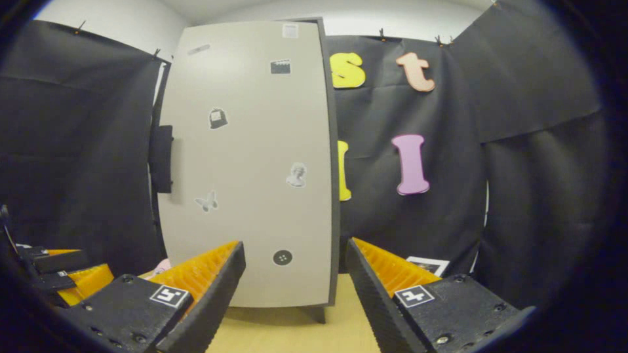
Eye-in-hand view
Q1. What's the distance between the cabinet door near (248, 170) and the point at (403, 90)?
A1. 89.8 centimetres

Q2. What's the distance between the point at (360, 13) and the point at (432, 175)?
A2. 126.7 centimetres

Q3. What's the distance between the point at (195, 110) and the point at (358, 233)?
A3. 85.9 centimetres

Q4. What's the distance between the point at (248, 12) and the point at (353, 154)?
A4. 162.0 centimetres

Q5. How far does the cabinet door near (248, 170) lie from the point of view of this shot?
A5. 39.3 centimetres

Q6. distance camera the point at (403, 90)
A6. 89.7 centimetres

